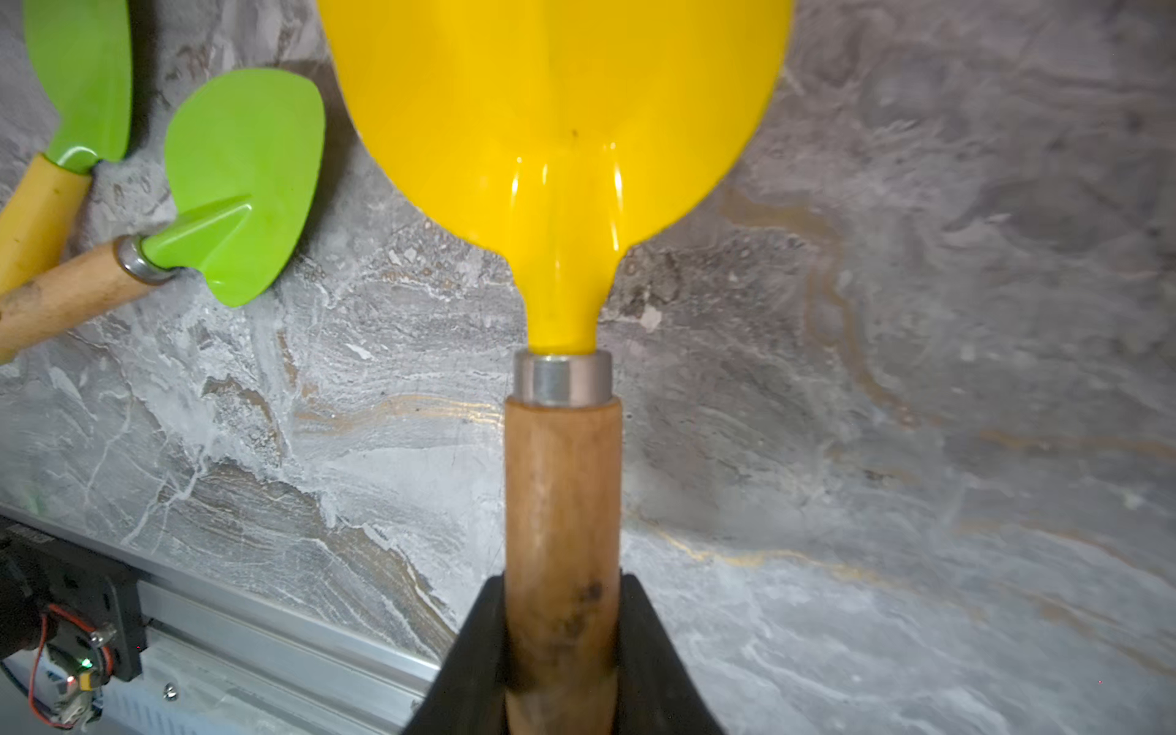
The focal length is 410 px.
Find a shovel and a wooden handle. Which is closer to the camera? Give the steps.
Shovel: pixel (242, 146), depth ≈ 15.4 cm
Wooden handle: pixel (561, 442), depth ≈ 6.6 cm
Depths: 6.6 < 15.4
Answer: wooden handle
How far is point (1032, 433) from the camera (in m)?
0.101
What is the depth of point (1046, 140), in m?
0.092
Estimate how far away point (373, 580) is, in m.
0.183
